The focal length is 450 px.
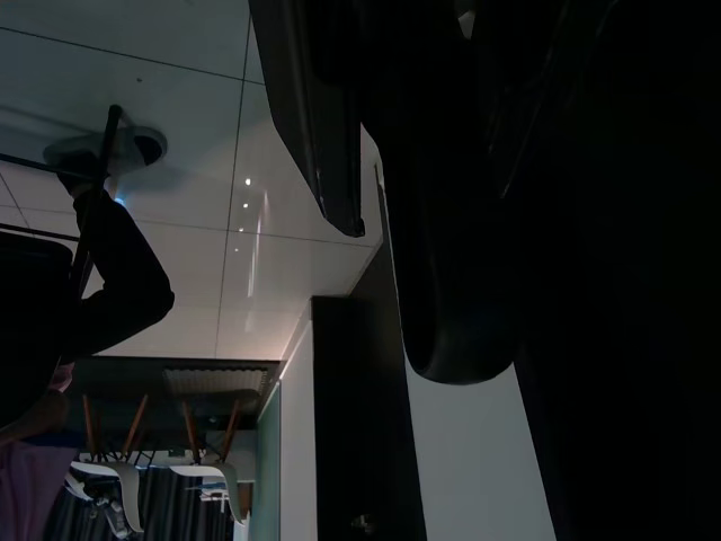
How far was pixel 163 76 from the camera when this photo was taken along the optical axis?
0.802 metres

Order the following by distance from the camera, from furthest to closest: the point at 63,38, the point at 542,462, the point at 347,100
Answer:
the point at 63,38 → the point at 542,462 → the point at 347,100

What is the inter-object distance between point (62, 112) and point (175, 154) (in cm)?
20.7

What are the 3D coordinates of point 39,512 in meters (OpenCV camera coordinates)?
(-0.552, 0.398, 0.771)

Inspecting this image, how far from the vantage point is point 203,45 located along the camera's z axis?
76.8cm

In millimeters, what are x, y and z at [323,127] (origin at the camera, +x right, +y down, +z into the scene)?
(-6, -24, 69)

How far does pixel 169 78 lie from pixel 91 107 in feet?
0.552

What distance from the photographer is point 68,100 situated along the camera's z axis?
0.821 m

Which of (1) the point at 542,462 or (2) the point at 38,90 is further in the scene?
(2) the point at 38,90

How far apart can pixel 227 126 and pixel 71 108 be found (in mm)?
281

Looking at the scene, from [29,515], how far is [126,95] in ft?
2.459

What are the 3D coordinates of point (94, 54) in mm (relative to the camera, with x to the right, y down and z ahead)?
(-459, -391, 766)

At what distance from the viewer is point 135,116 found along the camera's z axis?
0.861 metres

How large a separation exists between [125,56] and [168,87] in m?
0.079

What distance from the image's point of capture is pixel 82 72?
785 millimetres

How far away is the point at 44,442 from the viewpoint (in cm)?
78.8

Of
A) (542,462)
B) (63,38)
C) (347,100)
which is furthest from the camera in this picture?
(63,38)

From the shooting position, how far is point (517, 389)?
0.503 m

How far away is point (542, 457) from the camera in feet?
1.539

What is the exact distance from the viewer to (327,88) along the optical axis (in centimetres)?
6.5

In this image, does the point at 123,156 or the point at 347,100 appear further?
the point at 123,156

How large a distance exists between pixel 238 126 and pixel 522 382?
72.2 centimetres

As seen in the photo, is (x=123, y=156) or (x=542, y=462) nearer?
(x=542, y=462)
